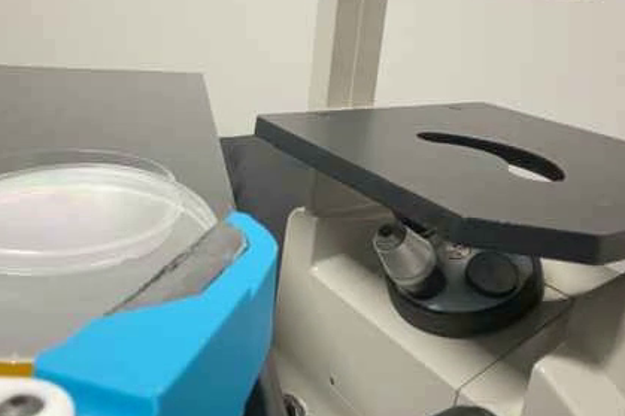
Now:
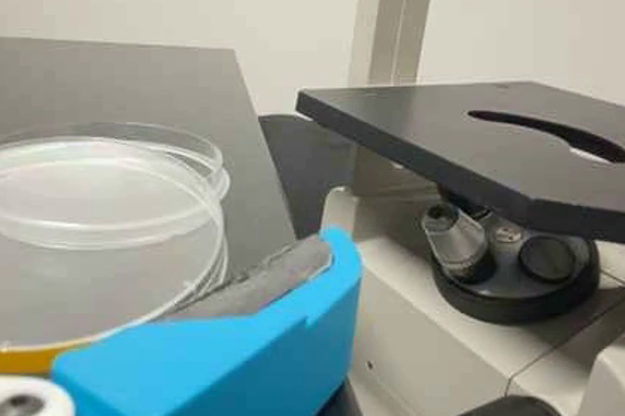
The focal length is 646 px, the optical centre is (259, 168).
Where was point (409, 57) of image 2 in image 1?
[365, 81]
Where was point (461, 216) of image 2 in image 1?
[409, 235]
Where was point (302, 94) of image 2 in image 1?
[259, 119]
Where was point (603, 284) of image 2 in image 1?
[547, 296]
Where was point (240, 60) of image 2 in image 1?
[208, 84]
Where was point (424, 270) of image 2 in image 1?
[379, 287]
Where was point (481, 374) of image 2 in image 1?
[433, 387]
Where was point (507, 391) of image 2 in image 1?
[456, 402]
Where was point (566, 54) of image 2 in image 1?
[527, 72]
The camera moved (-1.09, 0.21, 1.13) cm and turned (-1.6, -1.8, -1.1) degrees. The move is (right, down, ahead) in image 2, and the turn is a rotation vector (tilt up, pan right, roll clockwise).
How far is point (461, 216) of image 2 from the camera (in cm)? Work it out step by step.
Same point in image 1: (409, 235)
Lens distortion: small
Without the rotation = (409, 235) rotated by (1.6, 1.8, 1.1) degrees = (429, 220)
Shift in x = 429 - 461 = -32 px
Pixels from centre = 429 - 259 = 170 px
Depth = (focal length * move right - pixels from centre * move ahead) / shift = (646 * (-1.09) - 170 * 1.13) / (-32) = (-704.14 - 192.1) / (-32) = -896.24 / (-32) = 28.0 cm
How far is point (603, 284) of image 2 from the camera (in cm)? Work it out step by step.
Same point in image 1: (547, 296)
Lens distortion: small
Without the rotation = (547, 296) rotated by (1.6, 1.8, 1.1) degrees = (568, 285)
Shift in x = 568 - 603 = -35 px
Pixels from centre = 568 - 259 = 309 px
Depth = (focal length * move right - pixels from centre * move ahead) / shift = (646 * (-1.09) - 309 * 1.13) / (-35) = (-704.14 - 349.17) / (-35) = -1053.31 / (-35) = 30.1 cm
